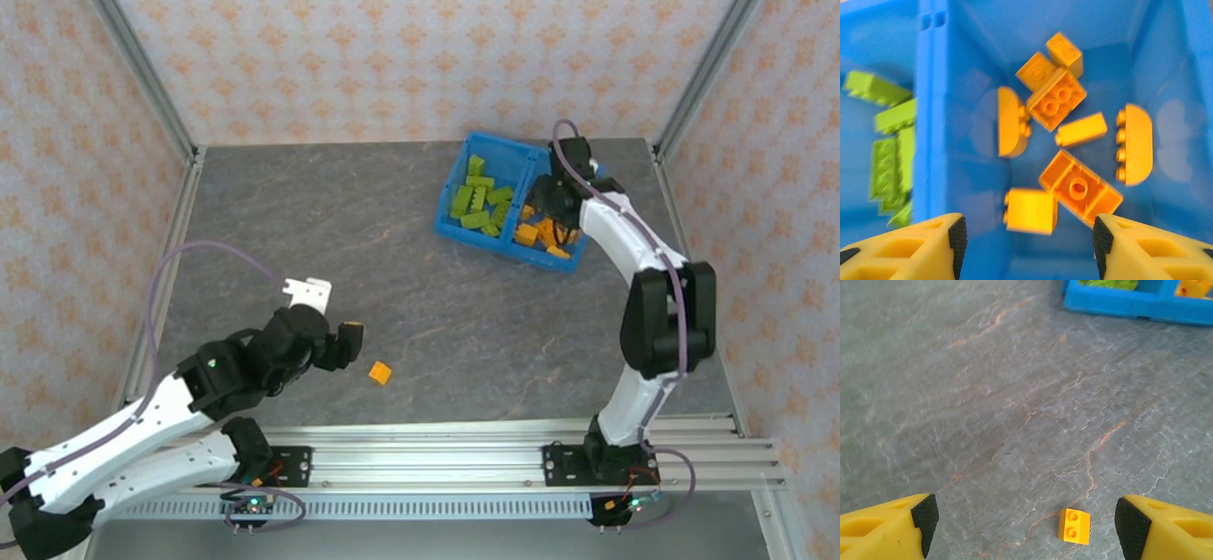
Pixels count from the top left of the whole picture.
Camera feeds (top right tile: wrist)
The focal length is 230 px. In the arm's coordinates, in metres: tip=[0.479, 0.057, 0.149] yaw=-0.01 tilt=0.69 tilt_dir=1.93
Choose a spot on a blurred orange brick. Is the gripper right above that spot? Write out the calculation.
Blurred orange brick: pixel (1029, 211)
Spot straight below the gripper: (1061, 203)
Gap right in the picture ≈ -0.028 m
Gap up in the picture ≈ -0.007 m
Picture right, in the arm's axes = (cos(yaw), sin(yaw)) = (cos(-0.01), sin(-0.01)) = (1.000, -0.010)
Picture up, in the arm's axes = (-sin(yaw), cos(yaw)) = (0.010, 1.000)
Move = gap right * picture right + gap up * picture up = -0.028 * (1.000, -0.010) + (-0.007) * (0.010, 1.000) = (-0.028, -0.007) m
New position = tip + move = (0.479, 0.057) + (-0.028, -0.007) = (0.451, 0.050) m
Length of the move = sqrt((-0.028)^2 + (-0.007)^2) = 0.029 m
Lined up (within 0.02 m)? 0.029 >= 0.02, so no
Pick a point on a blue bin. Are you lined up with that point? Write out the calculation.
Blue bin: pixel (927, 117)
Spot straight below the gripper: (1061, 203)
Gap right in the picture ≈ -0.069 m
Gap up in the picture ≈ 0.055 m
Picture right, in the arm's axes = (cos(yaw), sin(yaw)) = (cos(-0.01), sin(-0.01)) = (1.000, -0.010)
Picture up, in the arm's axes = (-sin(yaw), cos(yaw)) = (0.010, 1.000)
Move = gap right * picture right + gap up * picture up = -0.069 * (1.000, -0.010) + 0.055 * (0.010, 1.000) = (-0.068, 0.056) m
New position = tip + move = (0.479, 0.057) + (-0.068, 0.056) = (0.411, 0.113) m
Length of the move = sqrt((-0.068)^2 + 0.056^2) = 0.088 m
Lined up (within 0.02 m)? 0.088 >= 0.02, so no
